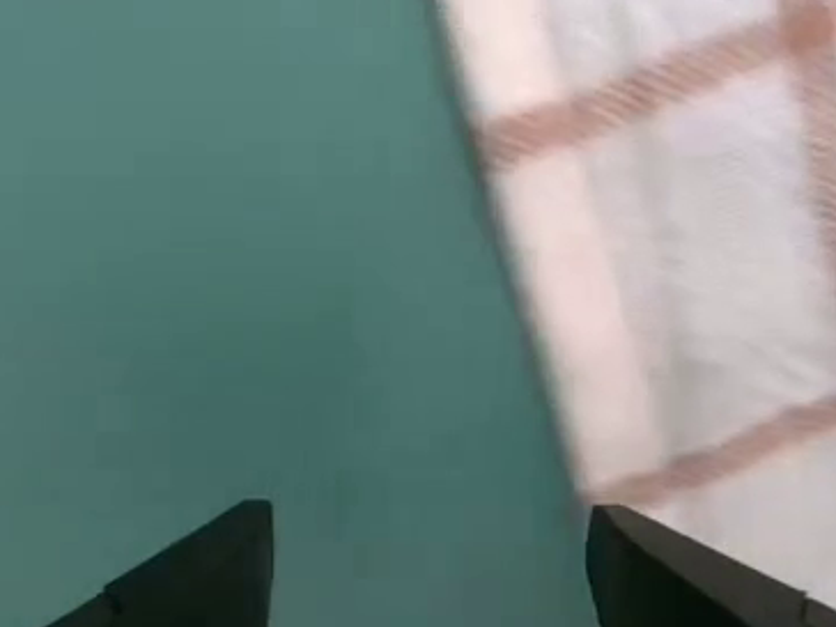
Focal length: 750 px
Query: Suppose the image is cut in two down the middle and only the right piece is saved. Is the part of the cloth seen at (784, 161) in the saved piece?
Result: Yes
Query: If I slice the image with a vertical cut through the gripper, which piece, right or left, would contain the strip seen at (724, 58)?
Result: Right
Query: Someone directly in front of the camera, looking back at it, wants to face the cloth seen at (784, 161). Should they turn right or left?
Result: Left
